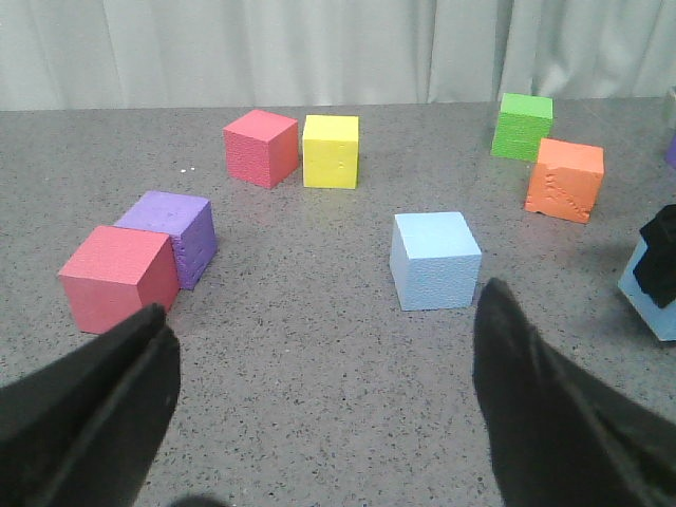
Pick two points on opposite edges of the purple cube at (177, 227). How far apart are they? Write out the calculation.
True size ~ 7.9 cm
Opposite edges: (144, 196), (210, 258)
Size in the image = sqrt((210 - 144)**2 + (258 - 196)**2) = 91 px
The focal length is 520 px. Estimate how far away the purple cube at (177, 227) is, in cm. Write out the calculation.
Distance = focal length * true size / size in the image = 520 * 7.9 / 91 = 45.1 cm
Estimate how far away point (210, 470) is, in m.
0.325
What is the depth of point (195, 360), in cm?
39.2
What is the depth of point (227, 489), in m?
0.316
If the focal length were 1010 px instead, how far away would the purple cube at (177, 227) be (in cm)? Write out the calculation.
Distance = focal length * true size / size in the image = 1010 * 7.9 / 91 = 87.7 cm
